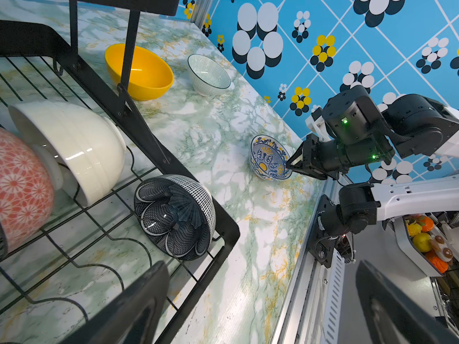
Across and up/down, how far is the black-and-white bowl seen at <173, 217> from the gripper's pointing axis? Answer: Left by 0.13 m / down by 0.11 m
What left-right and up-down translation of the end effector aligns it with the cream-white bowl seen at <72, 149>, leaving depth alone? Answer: Left by 0.17 m / up by 0.02 m
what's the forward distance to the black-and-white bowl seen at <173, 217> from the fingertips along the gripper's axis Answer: 0.16 m
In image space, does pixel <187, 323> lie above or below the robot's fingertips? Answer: Below
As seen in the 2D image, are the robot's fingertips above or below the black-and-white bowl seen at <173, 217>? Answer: Below
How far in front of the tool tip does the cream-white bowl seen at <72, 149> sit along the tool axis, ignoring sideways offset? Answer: 0.10 m
